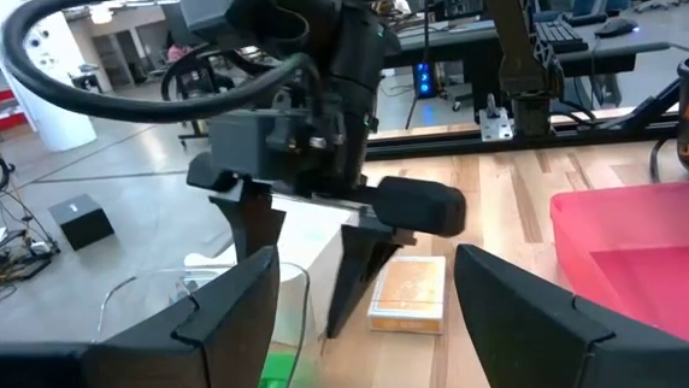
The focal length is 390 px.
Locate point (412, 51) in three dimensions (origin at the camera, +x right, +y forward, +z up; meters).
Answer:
(0.190, 1.098, 0.401)

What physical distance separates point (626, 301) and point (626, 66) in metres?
0.850

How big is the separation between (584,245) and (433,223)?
285 mm

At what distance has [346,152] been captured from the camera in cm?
23.5

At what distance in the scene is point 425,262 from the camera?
40.8cm

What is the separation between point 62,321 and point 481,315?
2.355 m

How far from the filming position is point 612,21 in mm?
1117

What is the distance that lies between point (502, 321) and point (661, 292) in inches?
14.01

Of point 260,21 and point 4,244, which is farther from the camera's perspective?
point 4,244

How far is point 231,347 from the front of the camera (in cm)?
6.9

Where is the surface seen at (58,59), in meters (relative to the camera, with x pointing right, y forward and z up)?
(-3.471, 4.594, 1.629)

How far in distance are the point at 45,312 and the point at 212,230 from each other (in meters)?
0.940

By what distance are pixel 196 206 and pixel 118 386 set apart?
9.799ft

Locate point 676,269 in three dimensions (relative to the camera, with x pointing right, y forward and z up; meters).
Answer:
(0.301, 0.359, -0.068)

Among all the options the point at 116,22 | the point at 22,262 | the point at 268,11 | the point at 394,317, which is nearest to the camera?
the point at 268,11

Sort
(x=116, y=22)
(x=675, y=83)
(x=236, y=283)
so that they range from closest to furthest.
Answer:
(x=236, y=283) < (x=675, y=83) < (x=116, y=22)

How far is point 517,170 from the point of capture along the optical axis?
597mm

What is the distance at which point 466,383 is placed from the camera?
29.6 cm

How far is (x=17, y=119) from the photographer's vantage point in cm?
494.6

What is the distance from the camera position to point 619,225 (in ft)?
1.251

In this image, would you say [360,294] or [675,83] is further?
[675,83]

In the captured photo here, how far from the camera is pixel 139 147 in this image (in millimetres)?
4664

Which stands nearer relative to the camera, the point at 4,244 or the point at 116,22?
the point at 4,244
